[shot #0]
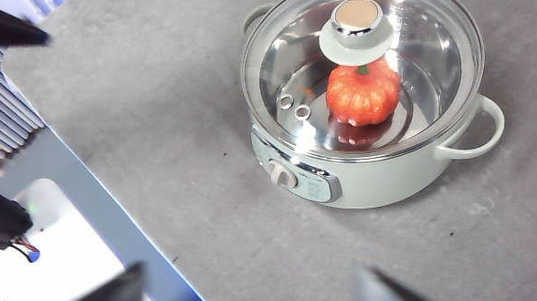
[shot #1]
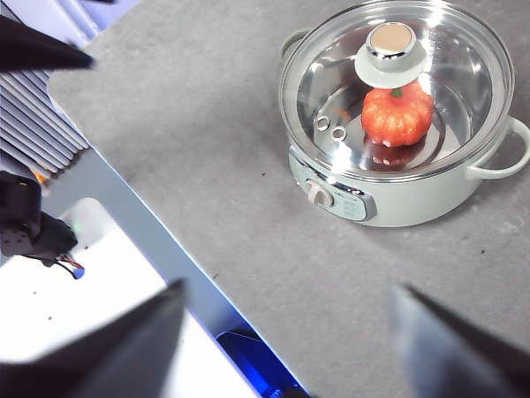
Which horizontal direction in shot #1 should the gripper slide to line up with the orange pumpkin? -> Right.
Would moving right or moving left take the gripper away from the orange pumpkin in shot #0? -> Left.
